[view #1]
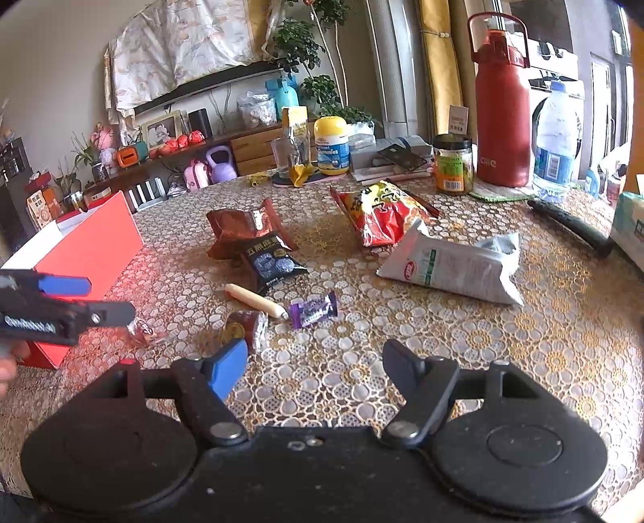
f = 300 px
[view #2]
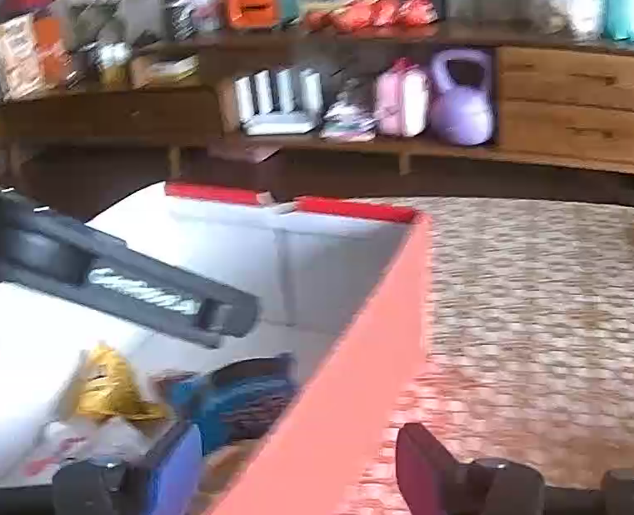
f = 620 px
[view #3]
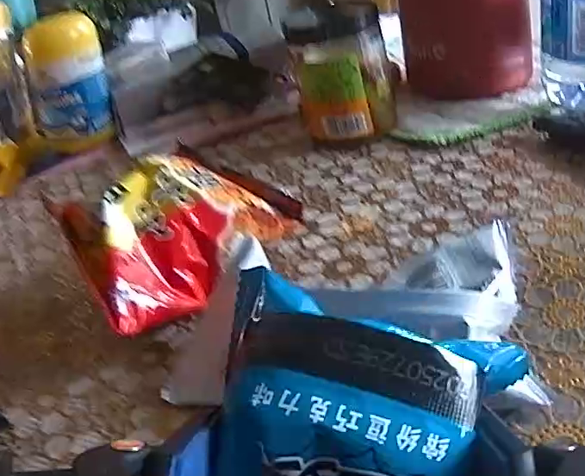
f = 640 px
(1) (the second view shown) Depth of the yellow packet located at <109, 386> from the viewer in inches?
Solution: 13.7
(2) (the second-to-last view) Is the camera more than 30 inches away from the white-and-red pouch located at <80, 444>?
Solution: nope
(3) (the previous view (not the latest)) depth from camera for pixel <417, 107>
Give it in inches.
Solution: 63.9
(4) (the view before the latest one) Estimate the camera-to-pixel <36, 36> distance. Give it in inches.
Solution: 83.9
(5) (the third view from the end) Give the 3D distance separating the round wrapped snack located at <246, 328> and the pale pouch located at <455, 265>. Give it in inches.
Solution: 6.7
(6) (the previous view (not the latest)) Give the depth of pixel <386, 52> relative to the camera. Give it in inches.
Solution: 66.7
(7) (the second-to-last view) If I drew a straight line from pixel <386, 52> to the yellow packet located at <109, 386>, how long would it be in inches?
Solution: 60.4
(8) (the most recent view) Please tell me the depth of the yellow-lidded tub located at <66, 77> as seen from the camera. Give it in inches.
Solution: 17.8
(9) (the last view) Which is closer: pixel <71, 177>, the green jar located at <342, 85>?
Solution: green jar located at <342, 85>
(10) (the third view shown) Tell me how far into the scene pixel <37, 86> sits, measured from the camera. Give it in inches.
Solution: 17.9
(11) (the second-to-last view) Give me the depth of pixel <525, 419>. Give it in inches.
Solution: 13.5
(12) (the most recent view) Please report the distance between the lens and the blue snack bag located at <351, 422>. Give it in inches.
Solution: 4.1
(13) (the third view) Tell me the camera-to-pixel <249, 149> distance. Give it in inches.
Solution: 16.7
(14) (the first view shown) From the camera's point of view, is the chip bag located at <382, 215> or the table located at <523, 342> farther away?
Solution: chip bag
